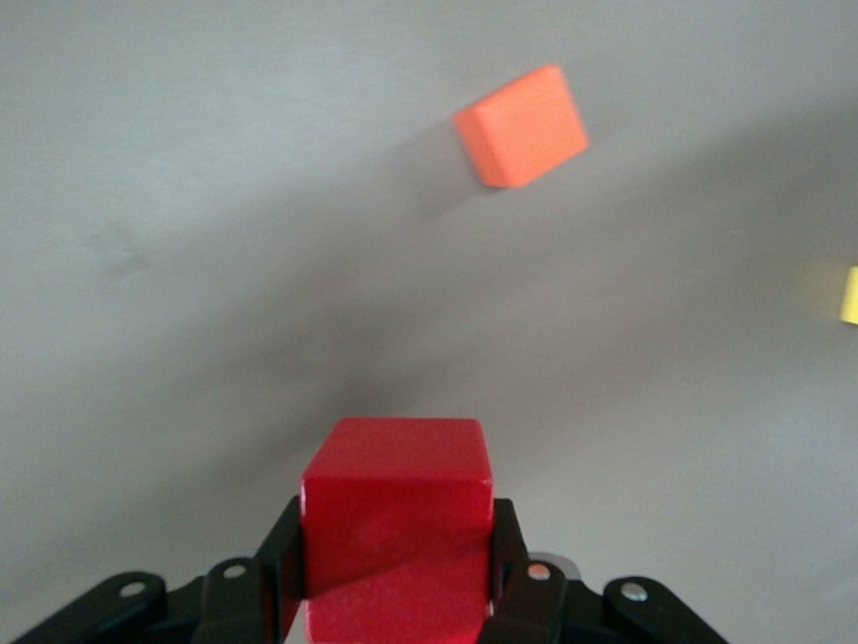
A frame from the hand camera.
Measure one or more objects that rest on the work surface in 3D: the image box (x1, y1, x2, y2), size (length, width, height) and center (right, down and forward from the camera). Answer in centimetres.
orange block: [454, 64, 590, 186], [5.8, 5.1, 4.4], [5.2, -11.5, 31.1] cm

